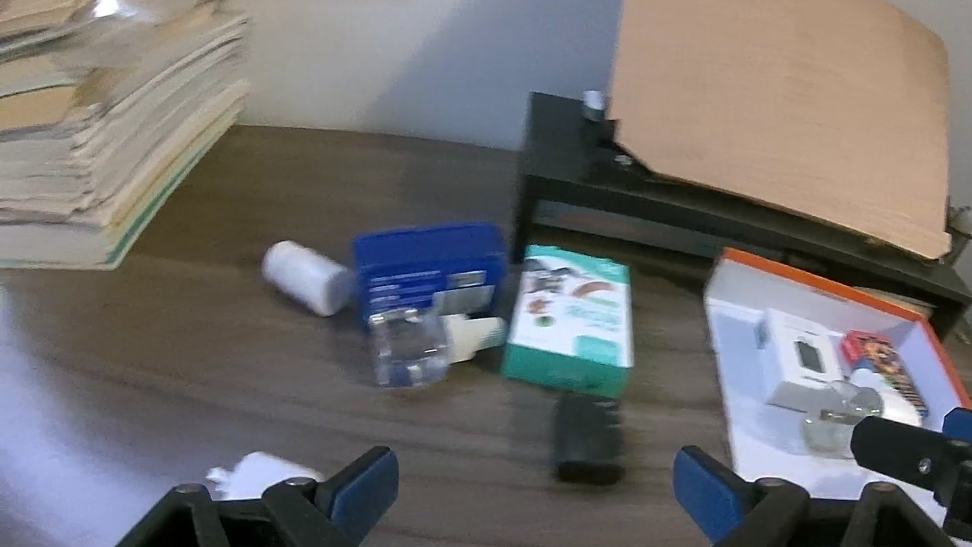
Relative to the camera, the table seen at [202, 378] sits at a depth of 24.9 cm.
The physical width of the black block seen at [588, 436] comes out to 3.8 cm.
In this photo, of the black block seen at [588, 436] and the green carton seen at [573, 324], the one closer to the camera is the black block.
